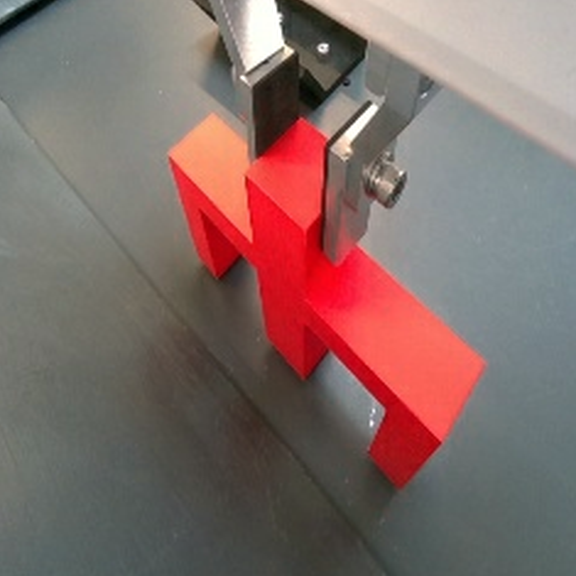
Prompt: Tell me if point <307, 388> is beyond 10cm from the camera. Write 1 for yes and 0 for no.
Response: 1

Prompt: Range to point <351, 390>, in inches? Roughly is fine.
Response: 9in.

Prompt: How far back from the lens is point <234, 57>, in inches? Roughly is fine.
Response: 5in.

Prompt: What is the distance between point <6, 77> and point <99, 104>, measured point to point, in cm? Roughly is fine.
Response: 9cm.

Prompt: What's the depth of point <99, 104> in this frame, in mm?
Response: 313mm.

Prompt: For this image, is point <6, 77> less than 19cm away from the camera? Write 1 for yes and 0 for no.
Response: 0

